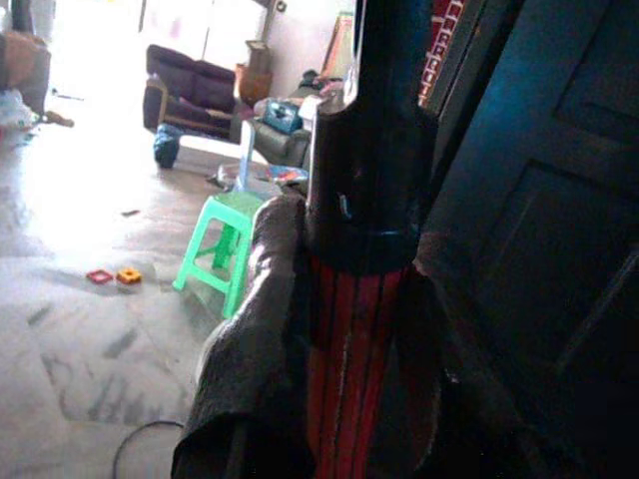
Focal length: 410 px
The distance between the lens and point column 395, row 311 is 87 mm.
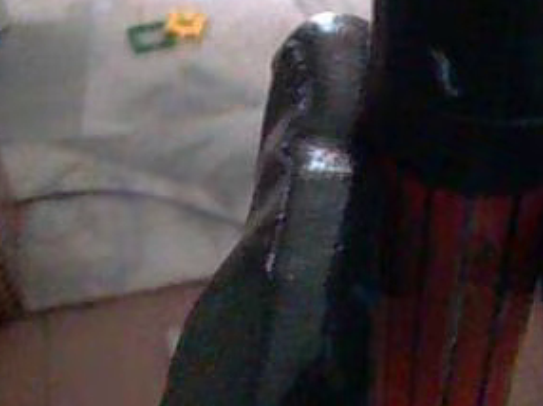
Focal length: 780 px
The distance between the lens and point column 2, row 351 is 998 mm.
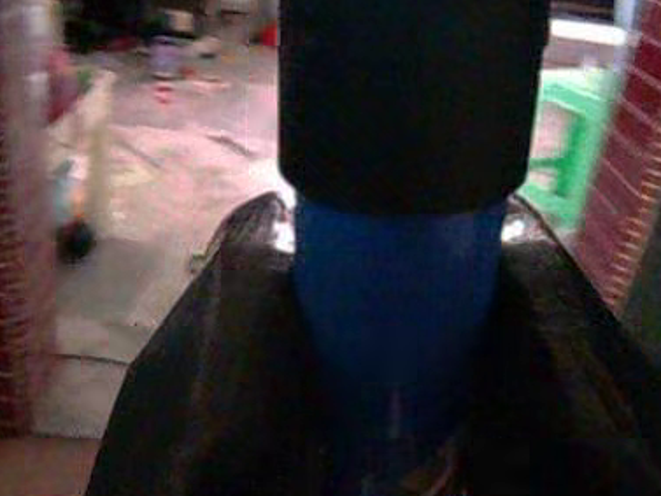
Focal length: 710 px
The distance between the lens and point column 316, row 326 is 70 mm.
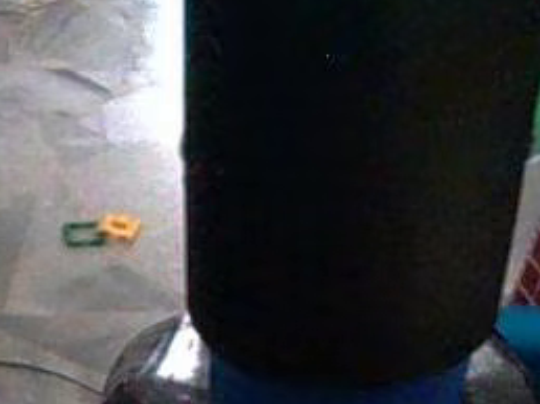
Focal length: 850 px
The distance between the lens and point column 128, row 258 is 1476 mm.
